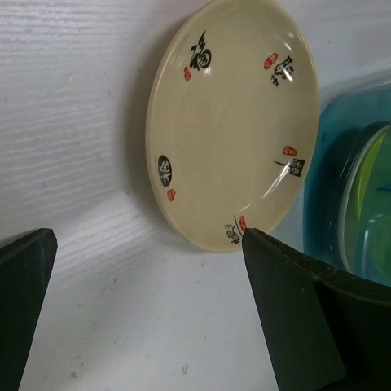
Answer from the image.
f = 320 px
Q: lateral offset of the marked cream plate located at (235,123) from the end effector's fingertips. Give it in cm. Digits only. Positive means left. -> -5.5
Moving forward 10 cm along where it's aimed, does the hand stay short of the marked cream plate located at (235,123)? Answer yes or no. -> No.
